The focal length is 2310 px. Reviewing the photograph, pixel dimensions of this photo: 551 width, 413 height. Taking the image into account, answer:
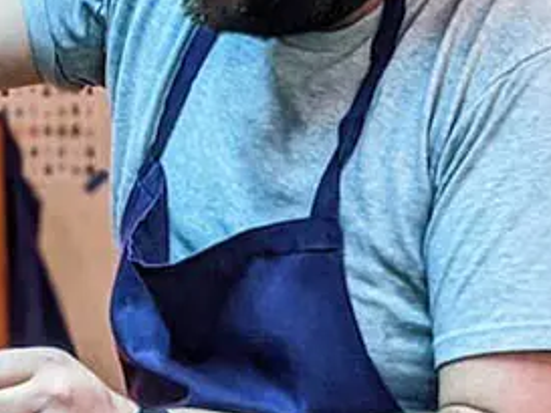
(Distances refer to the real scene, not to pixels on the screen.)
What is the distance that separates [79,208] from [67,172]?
0.11 m

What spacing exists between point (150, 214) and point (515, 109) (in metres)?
0.34

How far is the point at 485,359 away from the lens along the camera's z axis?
5.25ft

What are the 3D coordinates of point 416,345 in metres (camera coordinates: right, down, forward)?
(0.10, 0.10, 1.73)

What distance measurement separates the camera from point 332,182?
174 cm

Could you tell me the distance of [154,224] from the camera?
1832mm

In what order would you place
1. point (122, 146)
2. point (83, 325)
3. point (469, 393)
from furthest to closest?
point (83, 325), point (122, 146), point (469, 393)

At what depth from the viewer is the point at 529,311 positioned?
62.4 inches

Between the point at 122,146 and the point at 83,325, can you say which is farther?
the point at 83,325

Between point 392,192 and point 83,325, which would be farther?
point 83,325

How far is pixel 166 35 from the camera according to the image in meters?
1.88

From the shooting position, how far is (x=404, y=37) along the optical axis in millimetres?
1729

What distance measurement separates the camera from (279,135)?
1774mm

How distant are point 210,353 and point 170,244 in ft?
0.30

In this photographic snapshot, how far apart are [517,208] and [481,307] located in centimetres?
7

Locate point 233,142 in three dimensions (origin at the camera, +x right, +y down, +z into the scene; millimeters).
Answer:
(-33, -50, 1799)

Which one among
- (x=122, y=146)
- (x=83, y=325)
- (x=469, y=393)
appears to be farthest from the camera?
(x=83, y=325)

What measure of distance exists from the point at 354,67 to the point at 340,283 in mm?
163

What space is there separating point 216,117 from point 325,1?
173 millimetres

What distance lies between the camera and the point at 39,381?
4.84ft

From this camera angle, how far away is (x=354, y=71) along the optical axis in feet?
5.74

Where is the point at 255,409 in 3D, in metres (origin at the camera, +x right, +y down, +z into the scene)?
(-0.02, 0.16, 1.79)
